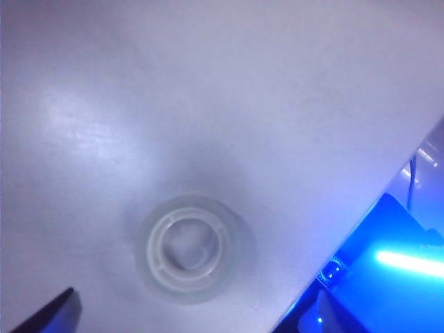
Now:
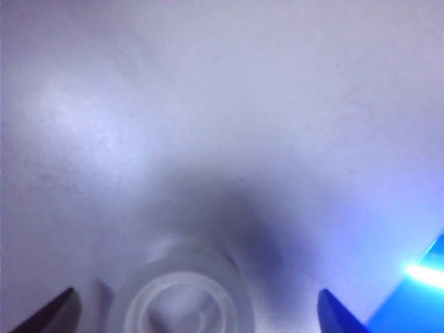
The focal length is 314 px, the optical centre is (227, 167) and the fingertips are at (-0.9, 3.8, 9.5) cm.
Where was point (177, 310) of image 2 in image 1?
[185, 247]
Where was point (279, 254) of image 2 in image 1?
[257, 201]
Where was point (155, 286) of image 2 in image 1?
[169, 220]
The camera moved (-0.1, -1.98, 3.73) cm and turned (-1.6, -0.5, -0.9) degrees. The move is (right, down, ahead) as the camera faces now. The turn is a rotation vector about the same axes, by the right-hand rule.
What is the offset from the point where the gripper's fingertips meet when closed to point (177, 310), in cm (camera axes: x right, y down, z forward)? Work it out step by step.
In image 1: (185, 247)
Lens distortion: small
Corrected for the turn = (185, 247) rotated by (1.6, 0.5, 0.9) degrees = (187, 237)
Shift in y = 237 − 310 = -73 px
Pixels from centre = 237 − 167 = 70 px
Depth = (focal length × move down − pixels from centre × move ahead) ÷ shift = (314 × (-1.98) − 70 × 3.73) ÷ (-73) = (-621.72 − 261.1) ÷ (-73) = -882.82 ÷ (-73) = 12.1 cm
Right of the camera = (x − centre x) × depth ÷ focal length = (177 − 227) × 12.1 ÷ 314 = -1.9 cm
Down from the camera = (y − centre y) × depth ÷ focal length = (310 − 167) × 12.1 ÷ 314 = 5.5 cm
From the fingertips = (right, down, depth) − fingertips = (-1.9, 5.5, 12.1) − (-0.9, 3.8, 9.5) = (-1.0, 1.7, 2.6) cm
Between the fingers? no
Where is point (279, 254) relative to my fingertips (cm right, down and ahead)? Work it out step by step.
In image 1: (257, 201)
Lens distortion: small
Corrected for the turn = (257, 201) rotated by (1.6, 0.5, 0.9) degrees = (259, 193)
Shift in y = 193 − 254 = -61 px
Pixels from centre = 193 − 167 = 26 px
Depth = (focal length × move down − pixels from centre × move ahead) ÷ shift = (314 × (-1.98) − 26 × 3.73) ÷ (-61) = (-621.72 − 96.98) ÷ (-61) = -718.7 ÷ (-61) = 11.8 cm
Right of the camera = (x − centre x) × depth ÷ focal length = (279 − 227) × 11.8 ÷ 314 = 2.0 cm
Down from the camera = (y − centre y) × depth ÷ focal length = (254 − 167) × 11.8 ÷ 314 = 3.3 cm
From the fingertips = (right, down, depth) − fingertips = (2.0, 3.3, 11.8) − (-0.9, 3.8, 9.5) = (2.9, -0.5, 2.3) cm
Between the fingers? no
